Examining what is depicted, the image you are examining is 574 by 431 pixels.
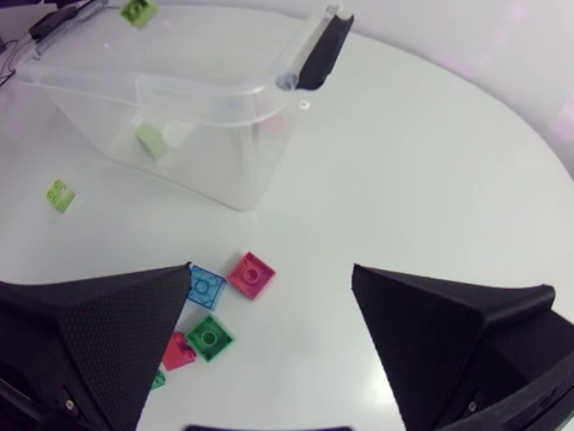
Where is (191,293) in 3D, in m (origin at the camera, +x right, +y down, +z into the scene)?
(-0.084, 0.070, 0.225)

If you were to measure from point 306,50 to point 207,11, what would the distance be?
532 millimetres

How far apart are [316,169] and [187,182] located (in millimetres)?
143

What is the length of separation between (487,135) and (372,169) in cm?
25.8

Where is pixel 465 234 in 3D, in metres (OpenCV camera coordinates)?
(0.220, 0.025, 0.283)

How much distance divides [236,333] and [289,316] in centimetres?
5.2

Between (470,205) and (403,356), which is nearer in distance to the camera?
(403,356)

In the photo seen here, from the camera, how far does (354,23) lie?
0.44 meters

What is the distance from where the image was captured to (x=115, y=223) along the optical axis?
0.865 feet

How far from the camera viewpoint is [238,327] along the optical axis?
9.17 inches

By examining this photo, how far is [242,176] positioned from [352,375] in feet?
0.67

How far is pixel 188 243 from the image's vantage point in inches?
10.31

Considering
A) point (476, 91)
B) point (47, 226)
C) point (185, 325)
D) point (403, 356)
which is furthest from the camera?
point (476, 91)

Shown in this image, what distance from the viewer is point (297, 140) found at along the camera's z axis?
12.59 inches

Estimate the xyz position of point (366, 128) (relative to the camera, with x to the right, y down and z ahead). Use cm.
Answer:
(10.6, -11.3, 33.6)

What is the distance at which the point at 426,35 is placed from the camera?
397mm

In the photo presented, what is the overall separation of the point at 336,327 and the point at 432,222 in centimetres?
16.4

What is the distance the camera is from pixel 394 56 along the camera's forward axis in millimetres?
421

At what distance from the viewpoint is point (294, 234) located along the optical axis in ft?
0.89

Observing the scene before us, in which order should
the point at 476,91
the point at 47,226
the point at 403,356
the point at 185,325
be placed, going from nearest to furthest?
the point at 403,356 < the point at 185,325 < the point at 47,226 < the point at 476,91

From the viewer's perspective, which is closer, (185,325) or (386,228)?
(185,325)

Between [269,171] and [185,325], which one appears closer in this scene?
[185,325]

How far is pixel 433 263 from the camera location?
10.49 inches
